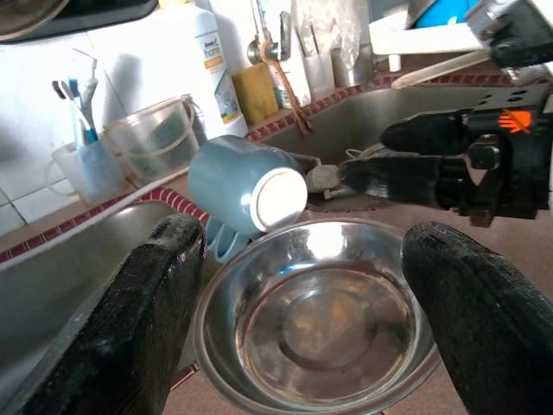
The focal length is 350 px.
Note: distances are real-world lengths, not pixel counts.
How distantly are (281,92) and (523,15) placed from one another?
19.51 inches

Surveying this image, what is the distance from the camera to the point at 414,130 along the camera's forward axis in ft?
0.787

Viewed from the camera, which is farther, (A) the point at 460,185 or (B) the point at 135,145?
(B) the point at 135,145

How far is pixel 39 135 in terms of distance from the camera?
1.559 ft

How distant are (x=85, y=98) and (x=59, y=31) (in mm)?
107

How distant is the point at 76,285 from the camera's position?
467mm

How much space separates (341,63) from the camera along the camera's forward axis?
662mm

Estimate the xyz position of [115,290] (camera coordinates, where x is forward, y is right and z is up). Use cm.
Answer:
(6.4, -3.0, -1.6)

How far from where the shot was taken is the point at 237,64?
61.5cm

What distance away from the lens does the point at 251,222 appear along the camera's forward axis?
0.918ft

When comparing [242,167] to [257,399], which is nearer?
[257,399]

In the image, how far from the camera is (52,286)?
1.474 feet

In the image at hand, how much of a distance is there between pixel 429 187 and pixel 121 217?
41.9 centimetres

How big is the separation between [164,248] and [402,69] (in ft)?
2.389

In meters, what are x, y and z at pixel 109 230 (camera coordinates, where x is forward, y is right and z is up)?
(0.470, -0.229, -0.033)

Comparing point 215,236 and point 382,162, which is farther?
point 215,236

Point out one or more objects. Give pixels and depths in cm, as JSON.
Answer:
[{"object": "bowl", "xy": [315, 324], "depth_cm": 22.1}]

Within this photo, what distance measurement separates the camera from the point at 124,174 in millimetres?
507
